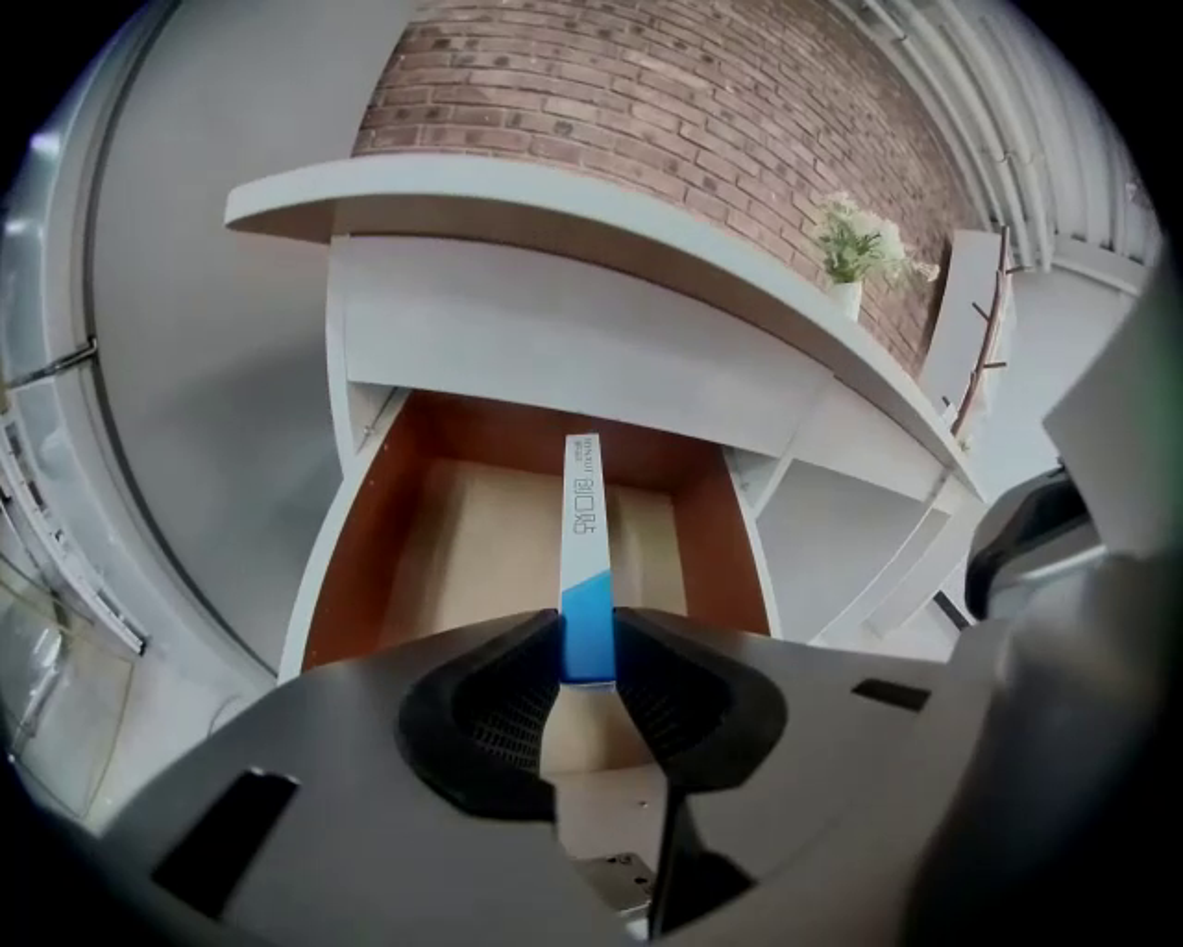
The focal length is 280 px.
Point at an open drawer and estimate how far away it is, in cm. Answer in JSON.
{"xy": [353, 557], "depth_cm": 14.0}
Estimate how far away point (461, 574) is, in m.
0.210
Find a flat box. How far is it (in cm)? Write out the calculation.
Pixel: (586, 557)
Edge pixels: (561, 560), (611, 559)
Size in the image = √((611 - 561)² + (560 - 559)²) = 50 px
Actual size ≈ 2.2 cm
Depth = focal length × actual size / size in the image = 280 × 2.2 / 50 = 12.3 cm
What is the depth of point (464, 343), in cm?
12.4
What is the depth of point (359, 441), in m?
0.153
